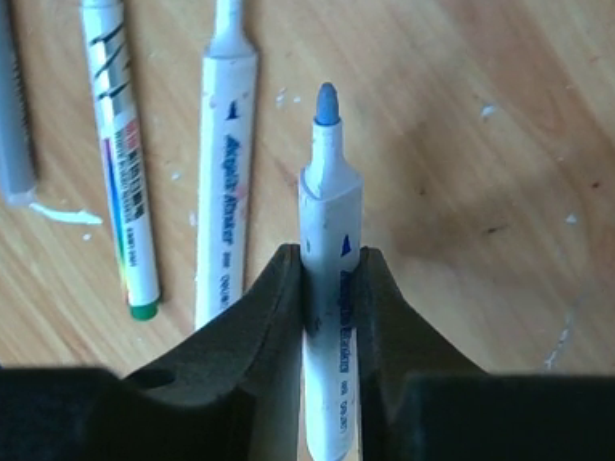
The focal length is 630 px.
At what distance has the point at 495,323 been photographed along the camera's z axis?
0.498 feet

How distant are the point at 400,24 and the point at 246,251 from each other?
3.23 inches

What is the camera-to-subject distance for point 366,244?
0.16m

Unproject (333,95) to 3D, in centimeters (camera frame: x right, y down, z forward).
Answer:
(0.5, -2.5, 11.5)

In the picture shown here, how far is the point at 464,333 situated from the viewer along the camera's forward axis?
158 mm

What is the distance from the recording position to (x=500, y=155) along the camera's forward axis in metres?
0.13

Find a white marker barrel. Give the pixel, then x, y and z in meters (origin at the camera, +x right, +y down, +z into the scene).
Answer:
[333, 347], at (0.006, 0.026, 0.140)

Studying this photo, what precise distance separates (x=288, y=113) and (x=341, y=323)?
0.05 meters

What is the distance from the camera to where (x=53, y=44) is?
0.596 feet

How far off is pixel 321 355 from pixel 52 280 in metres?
0.14

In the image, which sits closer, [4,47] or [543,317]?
[543,317]

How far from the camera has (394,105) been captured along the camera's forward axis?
0.451ft

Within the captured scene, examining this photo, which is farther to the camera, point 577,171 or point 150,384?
point 577,171

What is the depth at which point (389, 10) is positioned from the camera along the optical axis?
128 millimetres

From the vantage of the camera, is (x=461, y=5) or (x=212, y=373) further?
(x=461, y=5)

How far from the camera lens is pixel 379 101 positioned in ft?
0.46

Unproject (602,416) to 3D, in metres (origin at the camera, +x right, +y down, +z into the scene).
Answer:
(0.015, 0.010, 0.032)
